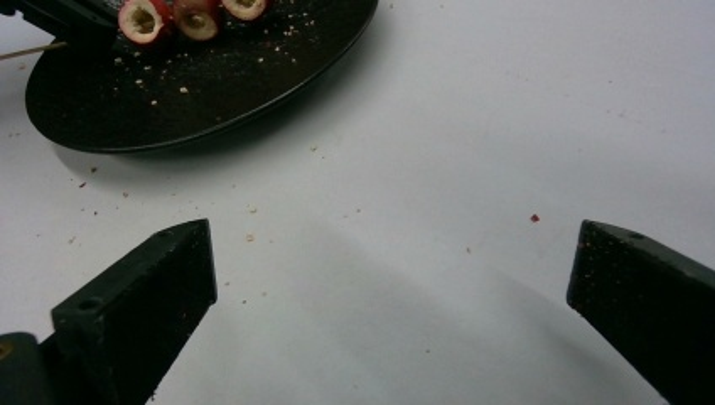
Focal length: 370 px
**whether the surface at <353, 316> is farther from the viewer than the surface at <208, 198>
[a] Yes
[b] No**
[b]

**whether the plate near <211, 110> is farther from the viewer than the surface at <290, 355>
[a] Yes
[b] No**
[a]

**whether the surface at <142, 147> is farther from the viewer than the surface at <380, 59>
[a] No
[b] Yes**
[a]

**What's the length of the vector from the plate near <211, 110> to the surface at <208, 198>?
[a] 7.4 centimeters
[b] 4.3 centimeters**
[b]

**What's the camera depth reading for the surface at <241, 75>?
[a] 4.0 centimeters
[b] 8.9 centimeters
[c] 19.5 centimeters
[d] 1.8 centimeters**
[c]

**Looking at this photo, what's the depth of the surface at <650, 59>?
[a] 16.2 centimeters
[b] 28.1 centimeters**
[a]

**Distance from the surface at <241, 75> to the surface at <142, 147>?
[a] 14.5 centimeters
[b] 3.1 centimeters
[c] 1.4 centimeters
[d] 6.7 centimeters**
[d]

